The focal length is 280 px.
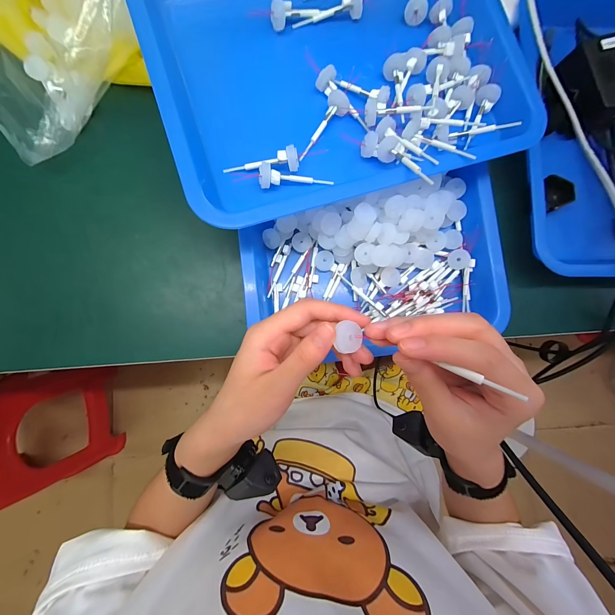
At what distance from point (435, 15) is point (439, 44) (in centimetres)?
3.0

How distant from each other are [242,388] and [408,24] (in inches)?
15.13

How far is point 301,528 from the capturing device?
0.882 ft

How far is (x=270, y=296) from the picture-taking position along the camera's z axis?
292mm

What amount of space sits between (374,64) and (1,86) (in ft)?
1.148

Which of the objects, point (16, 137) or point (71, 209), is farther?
point (71, 209)

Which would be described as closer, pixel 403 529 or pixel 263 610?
pixel 263 610

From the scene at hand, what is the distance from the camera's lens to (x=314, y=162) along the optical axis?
0.260 metres

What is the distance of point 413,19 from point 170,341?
51.1 cm

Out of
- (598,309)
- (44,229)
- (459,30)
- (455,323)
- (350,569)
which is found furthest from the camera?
(44,229)

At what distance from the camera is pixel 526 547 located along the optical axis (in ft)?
0.844

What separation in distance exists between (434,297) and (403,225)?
84mm

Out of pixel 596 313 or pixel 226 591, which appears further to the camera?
pixel 596 313

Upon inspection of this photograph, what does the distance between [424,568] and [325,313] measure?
26.9 cm

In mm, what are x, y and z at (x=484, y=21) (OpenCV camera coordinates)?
(170, -275, 266)

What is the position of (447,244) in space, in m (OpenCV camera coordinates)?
(0.150, -0.067, 0.297)

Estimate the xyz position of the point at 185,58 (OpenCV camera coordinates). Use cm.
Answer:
(-10.9, -22.3, 24.8)

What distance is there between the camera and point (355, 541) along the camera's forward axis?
0.262 meters

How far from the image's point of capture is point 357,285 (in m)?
0.290

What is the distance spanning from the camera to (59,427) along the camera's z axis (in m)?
1.009

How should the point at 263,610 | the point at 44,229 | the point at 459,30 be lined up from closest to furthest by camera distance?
1. the point at 263,610
2. the point at 459,30
3. the point at 44,229

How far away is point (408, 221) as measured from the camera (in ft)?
0.881

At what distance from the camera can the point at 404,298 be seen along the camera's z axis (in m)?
0.296
